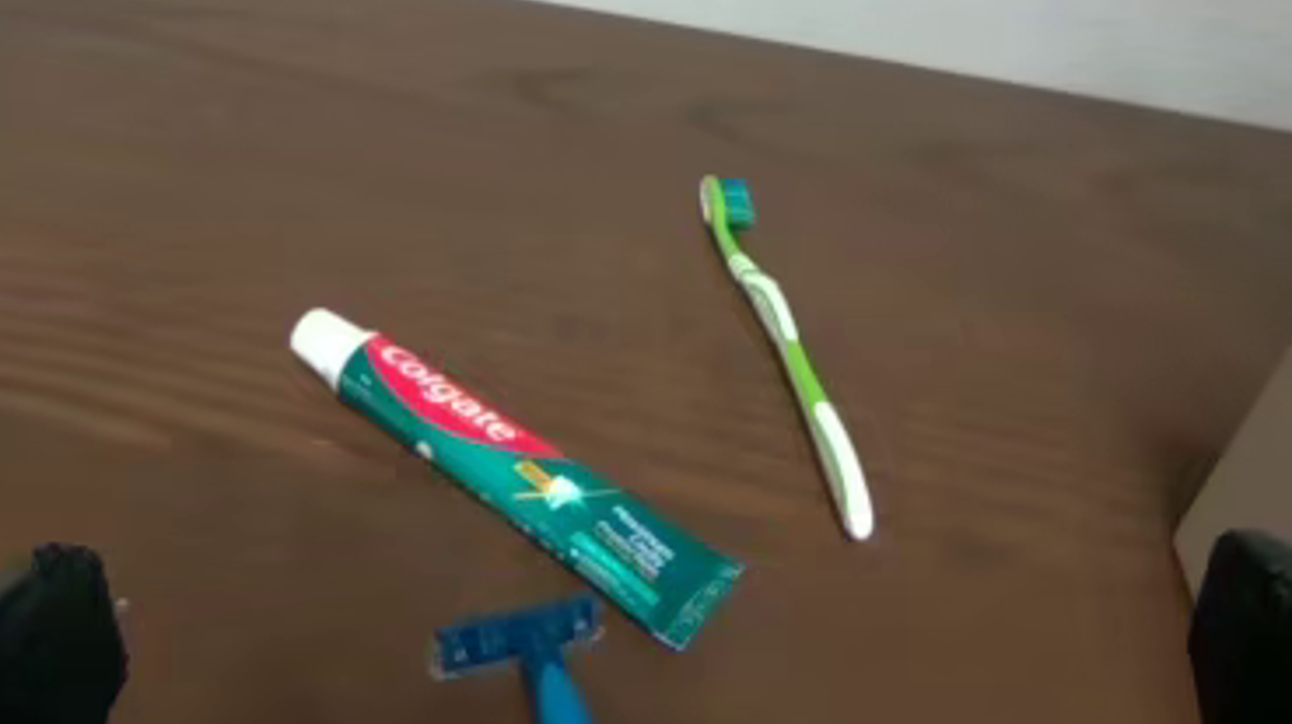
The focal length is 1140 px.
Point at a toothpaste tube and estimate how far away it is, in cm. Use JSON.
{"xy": [663, 575], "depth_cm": 29.2}
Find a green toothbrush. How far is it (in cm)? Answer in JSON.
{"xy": [726, 197], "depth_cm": 45.4}
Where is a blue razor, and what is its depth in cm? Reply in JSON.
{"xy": [530, 634], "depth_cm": 28.1}
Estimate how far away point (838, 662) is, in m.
0.293
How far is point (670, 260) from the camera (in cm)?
43.1
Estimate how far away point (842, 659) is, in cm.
29.4
